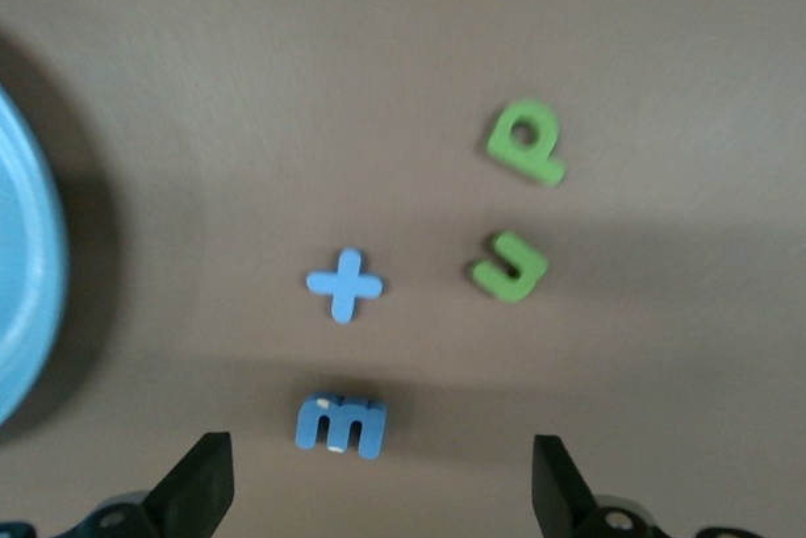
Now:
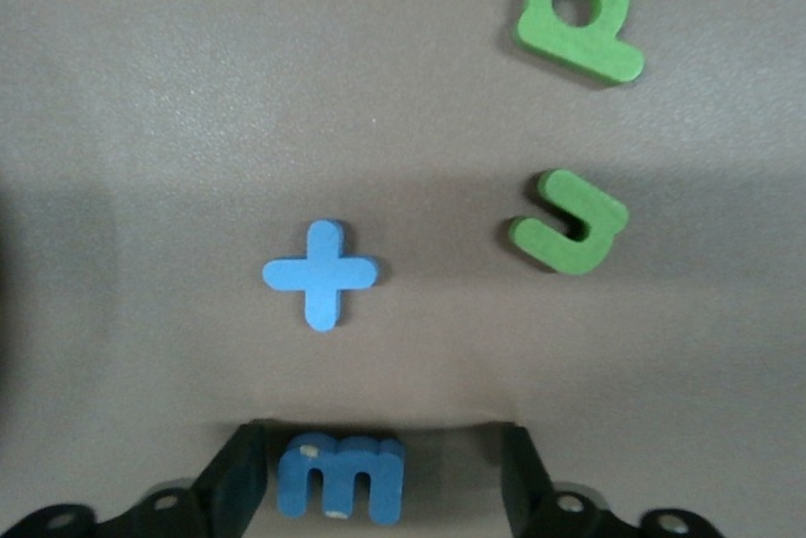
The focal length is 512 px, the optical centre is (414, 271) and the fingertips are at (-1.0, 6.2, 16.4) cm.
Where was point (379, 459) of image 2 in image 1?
[369, 412]
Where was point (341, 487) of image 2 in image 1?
[341, 430]
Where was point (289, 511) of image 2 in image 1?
[303, 444]
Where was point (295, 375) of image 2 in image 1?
[318, 350]
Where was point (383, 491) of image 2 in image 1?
[369, 435]
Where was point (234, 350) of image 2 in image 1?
[280, 329]
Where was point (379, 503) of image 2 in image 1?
[366, 443]
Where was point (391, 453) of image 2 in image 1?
[377, 409]
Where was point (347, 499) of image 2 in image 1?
[344, 438]
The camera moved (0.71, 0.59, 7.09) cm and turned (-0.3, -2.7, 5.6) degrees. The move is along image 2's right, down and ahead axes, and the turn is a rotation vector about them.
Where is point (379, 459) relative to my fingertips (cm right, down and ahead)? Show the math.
Match in image 1: (369, 412)
Lens distortion: small
With the camera's turn undone = (369, 412) rotated by (0.3, 2.7, -5.6) degrees = (407, 411)
Shift in y = 411 - 459 = -48 px
Pixels from centre = 411 - 271 = 140 px
Depth = (focal length × move down - pixels from centre × move ahead) / shift = (512 × 0.59 - 140 × 7.09) / (-48) = (302.08 - 992.6) / (-48) = -690.52 / (-48) = 14.4 cm
Right of the camera = (x - centre x) × depth / focal length = (379 - 414) × 14.4 / 512 = -1.0 cm
Down from the camera = (y - centre y) × depth / focal length = (459 - 271) × 14.4 / 512 = 5.3 cm
From the fingertips = (right, down, depth) - fingertips = (-1.0, 5.3, 14.4) - (-1.0, 6.2, 16.4) = (0.0, -0.9, -2.0) cm
Would closing now pinch that exact spot? maybe
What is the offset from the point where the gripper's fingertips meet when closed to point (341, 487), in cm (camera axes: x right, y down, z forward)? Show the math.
Match in image 1: (341, 430)
Lens distortion: small
With the camera's turn undone = (341, 430) rotated by (0.3, 2.7, -5.6) degrees = (381, 431)
Shift in y = 431 - 487 = -56 px
Pixels from centre = 431 - 271 = 160 px
Depth = (focal length × move down - pixels from centre × move ahead) / shift = (512 × 0.59 - 160 × 7.09) / (-56) = (302.08 - 1134.4) / (-56) = -832.32 / (-56) = 14.9 cm
Right of the camera = (x - centre x) × depth / focal length = (341 - 414) × 14.9 / 512 = -2.1 cm
Down from the camera = (y - centre y) × depth / focal length = (487 - 271) × 14.9 / 512 = 6.3 cm
From the fingertips = (right, down, depth) - fingertips = (-2.1, 6.3, 14.9) - (-1.0, 6.2, 16.4) = (-1.1, 0.1, -1.5) cm
Would closing now pinch that exact spot? yes
